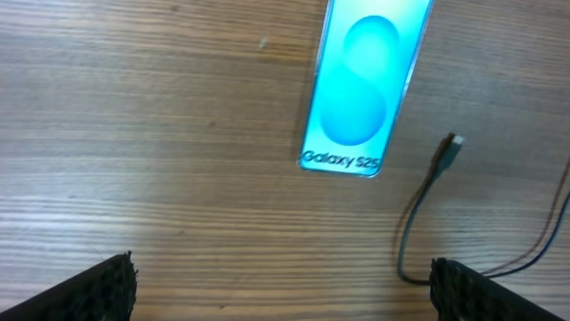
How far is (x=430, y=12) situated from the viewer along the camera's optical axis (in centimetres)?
22.6

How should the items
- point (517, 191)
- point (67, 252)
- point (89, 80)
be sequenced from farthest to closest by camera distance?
point (517, 191), point (67, 252), point (89, 80)

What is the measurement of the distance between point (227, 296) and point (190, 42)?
0.236 metres

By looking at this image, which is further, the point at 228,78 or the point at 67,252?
the point at 67,252

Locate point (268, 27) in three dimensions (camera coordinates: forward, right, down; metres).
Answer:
(0.217, -0.011, -0.091)

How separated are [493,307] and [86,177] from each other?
265 millimetres

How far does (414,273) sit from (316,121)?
210mm

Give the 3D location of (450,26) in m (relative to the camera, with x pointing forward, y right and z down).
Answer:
(0.232, 0.122, -0.099)

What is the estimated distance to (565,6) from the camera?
0.236 meters

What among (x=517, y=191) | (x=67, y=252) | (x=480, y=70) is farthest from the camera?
(x=517, y=191)

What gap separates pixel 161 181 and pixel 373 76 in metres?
0.182

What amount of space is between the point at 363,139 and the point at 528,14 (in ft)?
0.507

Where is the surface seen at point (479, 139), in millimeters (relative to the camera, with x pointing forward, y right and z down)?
(275, 171, -19)

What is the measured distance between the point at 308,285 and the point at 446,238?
0.147m

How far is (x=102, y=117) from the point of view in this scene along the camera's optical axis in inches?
8.96

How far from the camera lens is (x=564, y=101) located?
0.270 metres

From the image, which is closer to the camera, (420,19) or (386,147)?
(420,19)

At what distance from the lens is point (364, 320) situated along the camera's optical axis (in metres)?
0.355

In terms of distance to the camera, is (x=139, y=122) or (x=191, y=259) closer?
(x=139, y=122)

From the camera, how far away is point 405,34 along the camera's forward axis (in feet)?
0.724

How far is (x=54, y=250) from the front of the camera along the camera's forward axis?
26.7cm

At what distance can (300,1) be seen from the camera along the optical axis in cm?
21.3

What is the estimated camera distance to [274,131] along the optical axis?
248mm
